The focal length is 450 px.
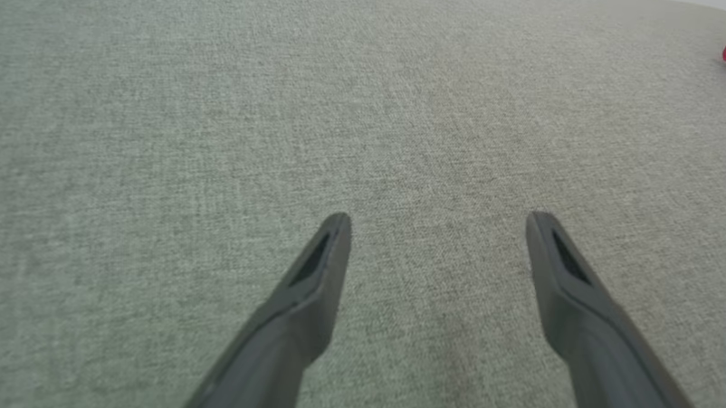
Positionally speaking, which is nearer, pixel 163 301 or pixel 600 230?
pixel 163 301

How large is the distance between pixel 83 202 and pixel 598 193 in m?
0.181

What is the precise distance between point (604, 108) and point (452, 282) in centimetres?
15.0

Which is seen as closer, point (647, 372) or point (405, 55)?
point (647, 372)

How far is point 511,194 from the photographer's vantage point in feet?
0.542

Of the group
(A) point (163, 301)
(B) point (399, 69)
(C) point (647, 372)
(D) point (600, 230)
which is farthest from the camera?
(B) point (399, 69)

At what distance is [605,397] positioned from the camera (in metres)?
0.062

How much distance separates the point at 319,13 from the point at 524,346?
0.654 ft

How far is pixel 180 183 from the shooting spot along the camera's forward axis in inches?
5.81

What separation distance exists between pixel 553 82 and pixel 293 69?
0.137 metres

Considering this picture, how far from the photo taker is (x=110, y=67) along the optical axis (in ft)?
0.596

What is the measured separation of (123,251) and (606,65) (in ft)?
0.887

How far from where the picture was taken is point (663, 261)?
0.154 meters

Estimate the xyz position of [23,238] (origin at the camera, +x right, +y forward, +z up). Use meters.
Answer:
(-0.091, 0.130, -0.009)

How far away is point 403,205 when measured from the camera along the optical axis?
15.4 centimetres

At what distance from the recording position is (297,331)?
0.080m

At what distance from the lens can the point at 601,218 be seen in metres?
0.163

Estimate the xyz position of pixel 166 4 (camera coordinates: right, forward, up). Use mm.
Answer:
(-97, 226, 99)

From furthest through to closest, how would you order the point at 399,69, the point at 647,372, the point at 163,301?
the point at 399,69 → the point at 163,301 → the point at 647,372

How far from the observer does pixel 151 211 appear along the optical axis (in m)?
0.140

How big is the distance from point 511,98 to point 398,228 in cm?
10.6

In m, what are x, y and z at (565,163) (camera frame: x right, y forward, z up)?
(0.087, 0.182, 0.018)

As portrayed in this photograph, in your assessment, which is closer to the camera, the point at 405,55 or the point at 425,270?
the point at 425,270
